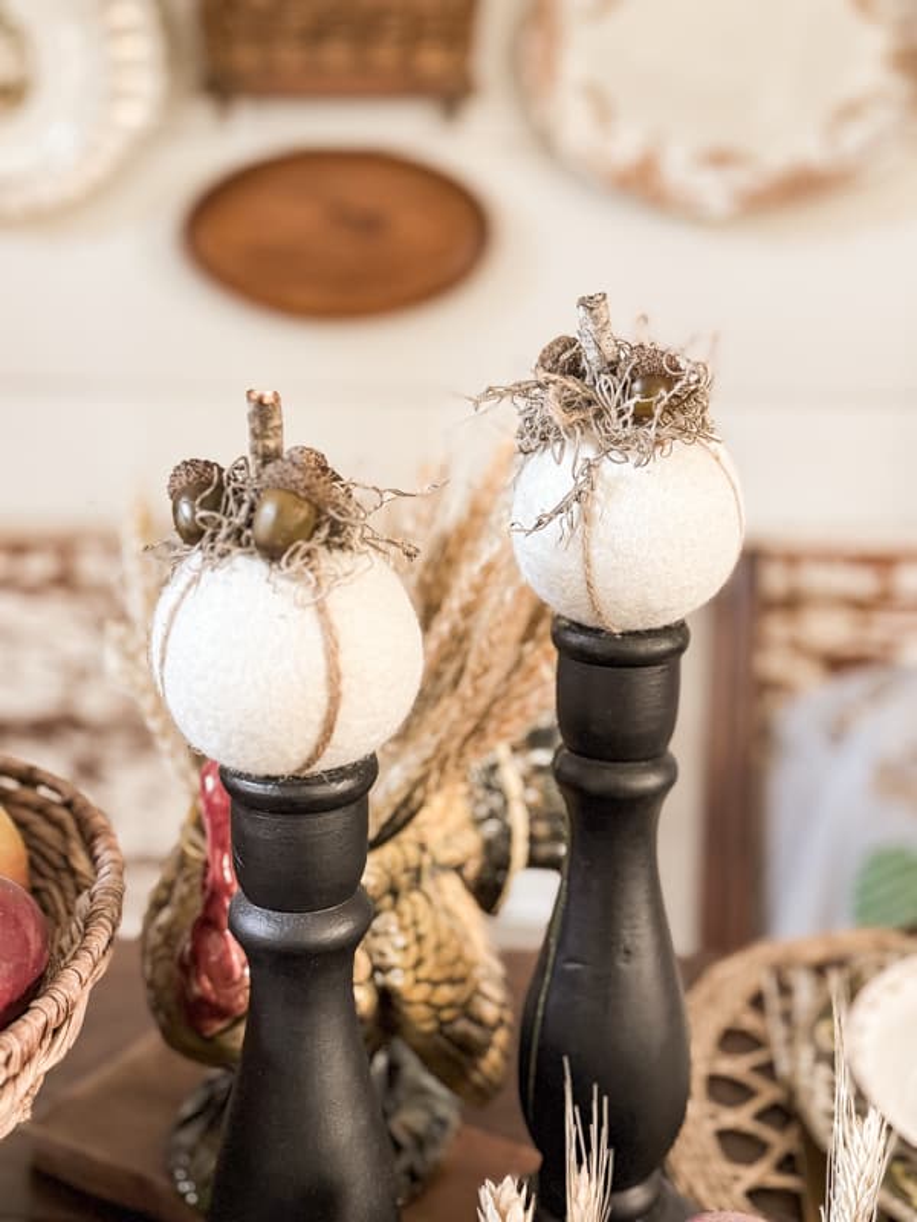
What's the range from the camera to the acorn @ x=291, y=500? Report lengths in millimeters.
500 millimeters
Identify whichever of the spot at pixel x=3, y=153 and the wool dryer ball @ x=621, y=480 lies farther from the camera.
the spot at pixel x=3, y=153
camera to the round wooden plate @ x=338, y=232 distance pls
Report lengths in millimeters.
1505 millimeters
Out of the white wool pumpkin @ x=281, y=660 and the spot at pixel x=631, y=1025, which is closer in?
the white wool pumpkin @ x=281, y=660
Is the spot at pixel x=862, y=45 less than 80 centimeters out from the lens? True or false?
false
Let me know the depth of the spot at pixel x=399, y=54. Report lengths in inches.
57.1 inches
